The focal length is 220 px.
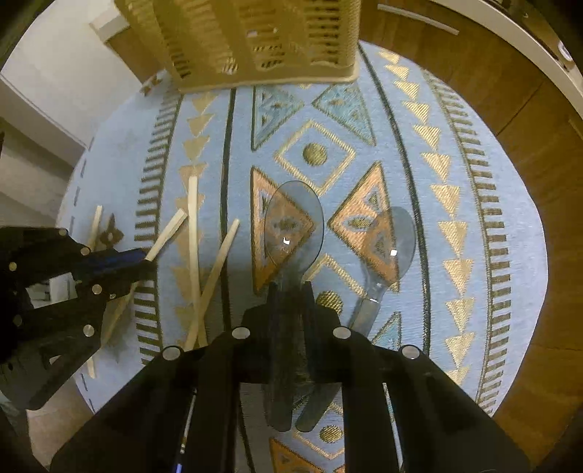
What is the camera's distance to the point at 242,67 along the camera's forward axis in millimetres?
151

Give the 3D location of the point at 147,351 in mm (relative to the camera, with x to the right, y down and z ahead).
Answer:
(-121, 96, 141)

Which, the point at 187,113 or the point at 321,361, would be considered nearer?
the point at 321,361

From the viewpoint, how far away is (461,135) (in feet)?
0.457

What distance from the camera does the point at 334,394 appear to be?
0.120m

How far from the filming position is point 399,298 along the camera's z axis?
0.127m

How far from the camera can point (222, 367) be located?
0.060 m

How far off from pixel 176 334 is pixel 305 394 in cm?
10.2

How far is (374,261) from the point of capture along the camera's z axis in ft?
0.437

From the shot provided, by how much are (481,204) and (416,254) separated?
77 mm

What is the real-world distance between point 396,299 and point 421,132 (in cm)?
13.1

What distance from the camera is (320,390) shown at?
0.399ft

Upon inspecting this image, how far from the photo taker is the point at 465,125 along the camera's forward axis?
5.51 inches

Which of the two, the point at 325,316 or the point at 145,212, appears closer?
the point at 325,316

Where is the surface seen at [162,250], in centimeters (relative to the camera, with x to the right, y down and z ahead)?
(-10.0, 1.1, 15.4)

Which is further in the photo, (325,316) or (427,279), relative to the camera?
(427,279)

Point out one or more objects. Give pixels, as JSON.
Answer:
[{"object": "beige slotted utensil holder", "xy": [262, 39]}, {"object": "clear grey plastic spoon", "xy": [293, 222]}]

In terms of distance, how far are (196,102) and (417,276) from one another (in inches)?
9.53
